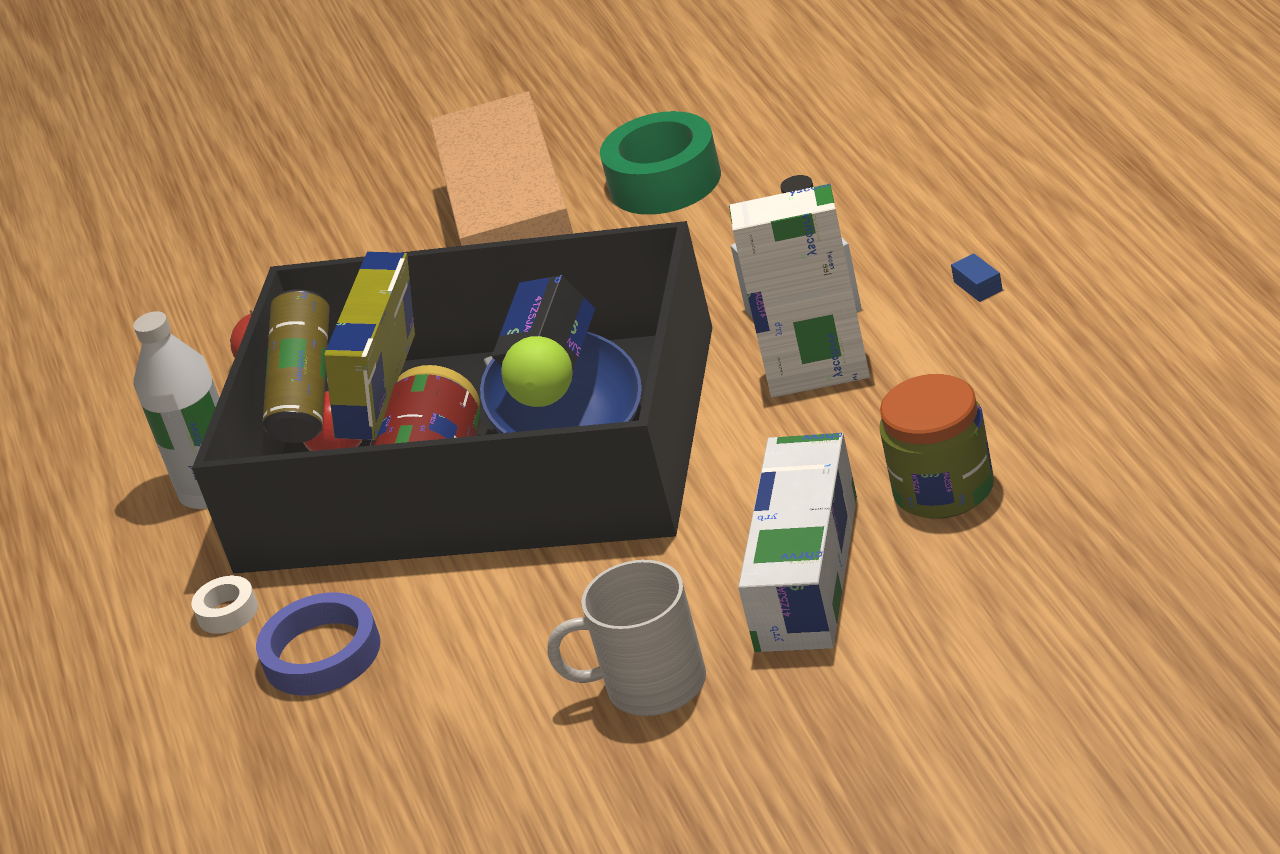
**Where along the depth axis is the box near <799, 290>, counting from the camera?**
2.47 metres

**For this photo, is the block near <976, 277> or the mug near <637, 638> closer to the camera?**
the mug

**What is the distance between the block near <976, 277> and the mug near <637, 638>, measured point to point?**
0.58 metres

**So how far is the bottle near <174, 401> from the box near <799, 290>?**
0.56 metres

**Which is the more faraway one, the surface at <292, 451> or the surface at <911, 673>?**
the surface at <292, 451>

